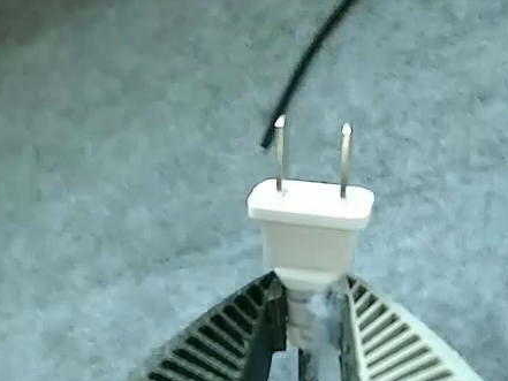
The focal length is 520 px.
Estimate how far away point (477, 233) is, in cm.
18.5
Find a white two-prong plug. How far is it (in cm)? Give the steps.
Position in the image: (313, 221)
Edges: (248, 207), (355, 247)
Size in the image = sqrt((355 - 248)^2 + (247 - 207)^2) = 114 px
Real size ≈ 2.5 cm
Distance from the camera = focal length * real size / size in the image = 520 * 2.5 / 114 = 11.4 cm
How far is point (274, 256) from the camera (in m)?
0.118
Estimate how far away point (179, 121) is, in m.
0.263
